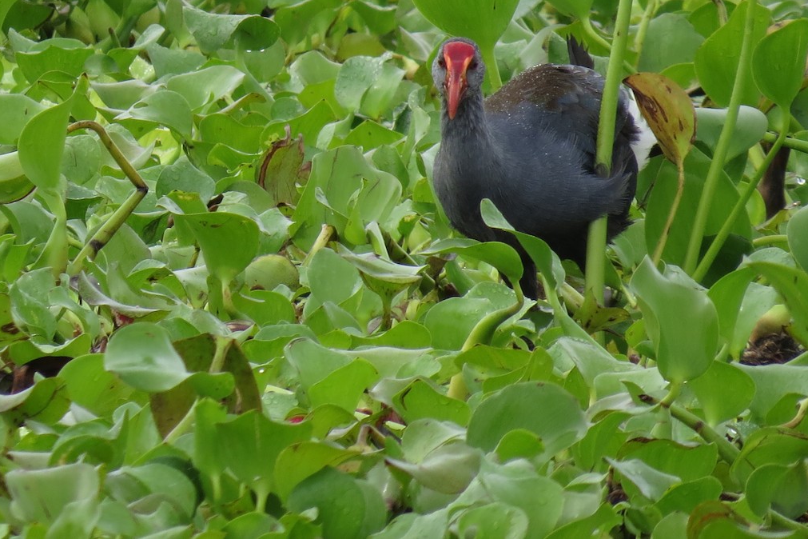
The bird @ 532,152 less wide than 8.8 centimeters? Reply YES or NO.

NO

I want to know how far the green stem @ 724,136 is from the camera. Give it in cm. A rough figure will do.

Roughly 143 centimeters from the viewpoint.

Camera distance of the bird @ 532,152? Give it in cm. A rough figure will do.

Its depth is about 171 centimeters.

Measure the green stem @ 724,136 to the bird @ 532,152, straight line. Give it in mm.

About 308 millimeters apart.

